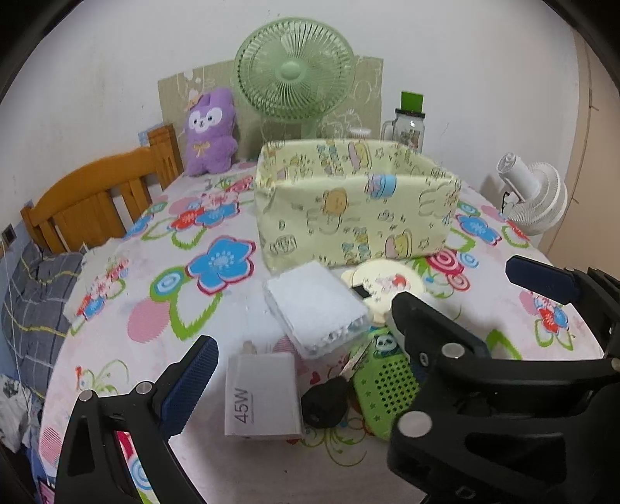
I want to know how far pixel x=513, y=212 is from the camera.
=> 567 millimeters.
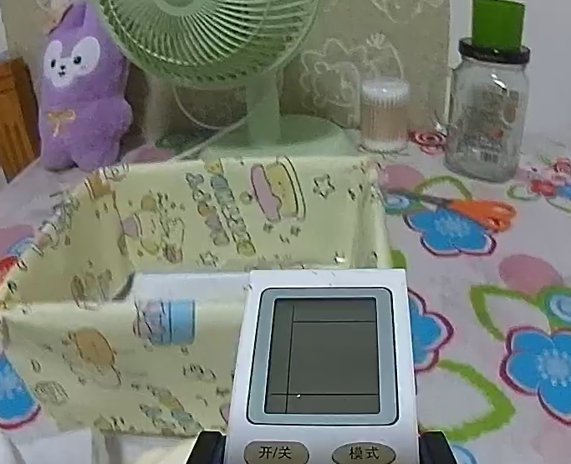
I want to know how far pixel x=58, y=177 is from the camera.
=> 600 millimeters.
